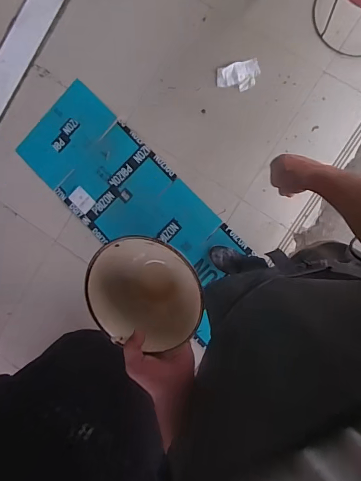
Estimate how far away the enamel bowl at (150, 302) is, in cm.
53.6
